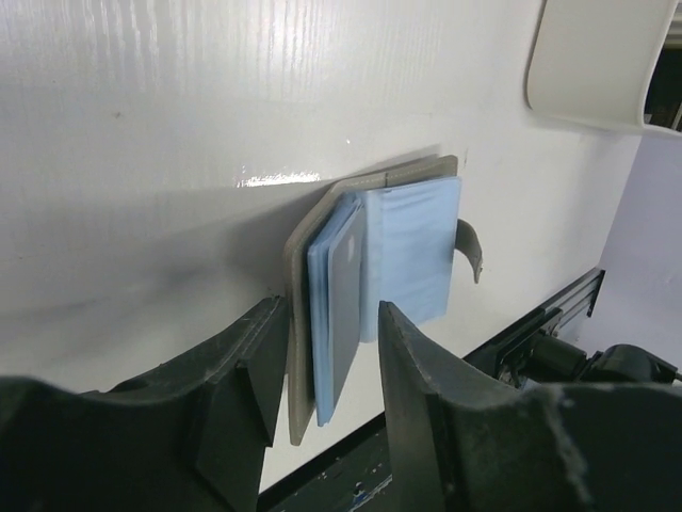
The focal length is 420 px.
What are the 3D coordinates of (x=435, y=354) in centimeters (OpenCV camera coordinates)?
(2.0, 2.1, 9.3)

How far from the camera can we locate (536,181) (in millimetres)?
382

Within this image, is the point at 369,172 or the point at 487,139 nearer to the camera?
the point at 369,172

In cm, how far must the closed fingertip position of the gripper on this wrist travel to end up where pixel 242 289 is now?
5.3

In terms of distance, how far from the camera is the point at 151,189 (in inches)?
5.57

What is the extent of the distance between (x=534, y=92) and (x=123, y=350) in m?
0.310

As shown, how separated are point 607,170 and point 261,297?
1.774 feet

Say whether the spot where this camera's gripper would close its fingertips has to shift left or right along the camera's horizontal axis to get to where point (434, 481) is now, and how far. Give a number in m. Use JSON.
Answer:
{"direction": "right", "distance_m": 0.018}

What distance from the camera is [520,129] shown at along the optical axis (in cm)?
32.5

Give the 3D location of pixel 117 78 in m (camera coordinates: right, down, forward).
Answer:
(-0.068, -0.054, 0.124)

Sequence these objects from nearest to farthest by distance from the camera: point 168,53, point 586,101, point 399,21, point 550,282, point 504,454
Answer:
point 504,454
point 168,53
point 399,21
point 586,101
point 550,282

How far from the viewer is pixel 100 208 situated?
0.132 metres

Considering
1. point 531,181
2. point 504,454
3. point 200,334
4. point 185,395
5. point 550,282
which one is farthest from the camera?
point 550,282

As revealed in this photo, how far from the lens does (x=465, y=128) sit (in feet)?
0.882

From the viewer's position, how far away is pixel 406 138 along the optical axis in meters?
0.229

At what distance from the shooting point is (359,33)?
0.183m

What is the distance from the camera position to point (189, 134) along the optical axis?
144 mm

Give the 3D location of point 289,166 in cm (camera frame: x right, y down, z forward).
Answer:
(-2.4, -4.0, 17.9)

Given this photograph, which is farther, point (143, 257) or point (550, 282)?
point (550, 282)

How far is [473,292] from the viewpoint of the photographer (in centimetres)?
36.6

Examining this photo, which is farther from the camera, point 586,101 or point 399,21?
point 586,101

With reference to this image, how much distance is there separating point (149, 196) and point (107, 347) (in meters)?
0.056

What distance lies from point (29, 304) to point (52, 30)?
0.079 m

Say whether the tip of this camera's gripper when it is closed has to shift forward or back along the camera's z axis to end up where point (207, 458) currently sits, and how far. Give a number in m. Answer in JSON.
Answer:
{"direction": "back", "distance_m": 0.084}

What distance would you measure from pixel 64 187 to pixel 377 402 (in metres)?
0.249

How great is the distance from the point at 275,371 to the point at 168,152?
8.2 cm

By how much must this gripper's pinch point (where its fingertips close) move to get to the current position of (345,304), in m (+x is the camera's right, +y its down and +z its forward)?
(0.005, 0.004, 0.042)
